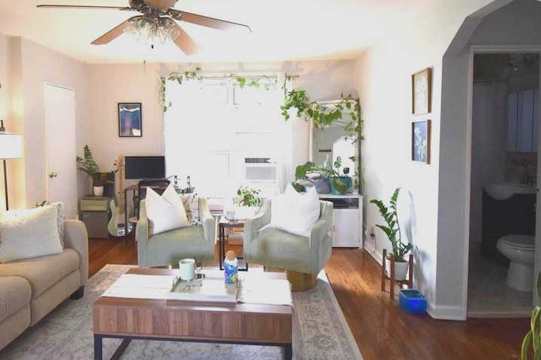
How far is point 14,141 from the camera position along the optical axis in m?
3.01

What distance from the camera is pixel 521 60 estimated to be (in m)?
3.87

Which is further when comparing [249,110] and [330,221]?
[249,110]

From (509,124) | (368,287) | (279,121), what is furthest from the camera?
(279,121)

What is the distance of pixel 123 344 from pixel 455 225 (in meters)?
2.55

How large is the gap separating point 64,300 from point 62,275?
0.36 m

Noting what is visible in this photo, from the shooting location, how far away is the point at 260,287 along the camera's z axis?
2431mm

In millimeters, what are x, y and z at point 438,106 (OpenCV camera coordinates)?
(1232, -557, 2828)

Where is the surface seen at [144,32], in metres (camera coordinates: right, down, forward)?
(-0.82, -0.96, 2.22)

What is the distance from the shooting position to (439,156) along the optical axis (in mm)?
2836

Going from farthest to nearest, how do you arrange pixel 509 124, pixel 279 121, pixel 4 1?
1. pixel 279 121
2. pixel 509 124
3. pixel 4 1

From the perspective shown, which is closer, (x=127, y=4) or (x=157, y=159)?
(x=127, y=4)

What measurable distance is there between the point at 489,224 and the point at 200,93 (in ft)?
12.7

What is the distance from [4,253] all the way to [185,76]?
3.22 m

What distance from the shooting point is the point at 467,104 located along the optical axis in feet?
9.22

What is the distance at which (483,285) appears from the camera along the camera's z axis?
3643mm

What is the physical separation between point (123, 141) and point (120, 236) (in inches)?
53.8

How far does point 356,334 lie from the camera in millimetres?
2753

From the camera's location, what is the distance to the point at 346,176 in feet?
15.8

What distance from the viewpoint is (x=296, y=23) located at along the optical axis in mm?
3351

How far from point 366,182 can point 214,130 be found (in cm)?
216

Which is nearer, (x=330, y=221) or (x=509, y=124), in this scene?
(x=330, y=221)

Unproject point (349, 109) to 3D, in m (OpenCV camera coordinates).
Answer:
(1.04, -0.96, 4.94)
